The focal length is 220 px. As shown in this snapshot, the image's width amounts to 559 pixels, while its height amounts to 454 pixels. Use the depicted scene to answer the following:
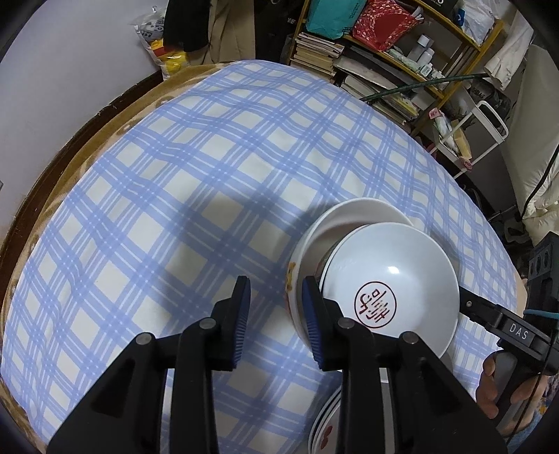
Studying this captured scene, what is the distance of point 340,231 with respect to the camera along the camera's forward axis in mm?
169

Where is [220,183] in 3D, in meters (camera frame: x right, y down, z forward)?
(-0.054, -0.042, 0.201)

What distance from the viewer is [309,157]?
0.236 meters

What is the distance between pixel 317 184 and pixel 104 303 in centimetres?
24.3

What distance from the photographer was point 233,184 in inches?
7.97

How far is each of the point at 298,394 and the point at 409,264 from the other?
15.1 cm

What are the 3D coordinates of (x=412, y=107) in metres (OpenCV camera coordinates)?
(0.615, -0.544, 0.721)

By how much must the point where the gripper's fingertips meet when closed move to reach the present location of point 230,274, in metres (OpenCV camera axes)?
(-0.038, 0.004, 0.043)

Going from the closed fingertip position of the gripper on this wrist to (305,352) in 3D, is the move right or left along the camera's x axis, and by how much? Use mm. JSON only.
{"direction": "right", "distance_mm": 25}

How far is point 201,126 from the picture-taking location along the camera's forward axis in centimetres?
22.9

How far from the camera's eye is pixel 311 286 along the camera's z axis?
109 mm

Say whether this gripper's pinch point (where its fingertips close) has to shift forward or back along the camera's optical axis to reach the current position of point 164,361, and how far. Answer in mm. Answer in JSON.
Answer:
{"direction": "back", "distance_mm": 67}

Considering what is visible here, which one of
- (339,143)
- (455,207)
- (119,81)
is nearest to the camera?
(339,143)

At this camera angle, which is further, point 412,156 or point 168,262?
point 412,156

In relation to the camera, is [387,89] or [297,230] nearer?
[297,230]

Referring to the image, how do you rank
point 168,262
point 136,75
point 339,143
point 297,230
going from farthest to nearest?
point 136,75
point 339,143
point 297,230
point 168,262

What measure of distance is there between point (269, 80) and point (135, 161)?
0.805 feet

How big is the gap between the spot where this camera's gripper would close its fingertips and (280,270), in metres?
0.053

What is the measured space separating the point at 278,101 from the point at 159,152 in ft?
0.570

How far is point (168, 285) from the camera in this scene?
0.527 ft

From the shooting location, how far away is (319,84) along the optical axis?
32.2cm

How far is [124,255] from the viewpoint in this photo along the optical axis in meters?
0.160

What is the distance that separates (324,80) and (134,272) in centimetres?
43.2

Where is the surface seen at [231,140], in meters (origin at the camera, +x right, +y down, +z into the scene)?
(-0.050, -0.096, 0.221)

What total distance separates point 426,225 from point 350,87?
2.698ft

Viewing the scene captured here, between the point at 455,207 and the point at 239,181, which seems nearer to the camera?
the point at 239,181

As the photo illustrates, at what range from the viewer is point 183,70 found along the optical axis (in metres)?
0.334
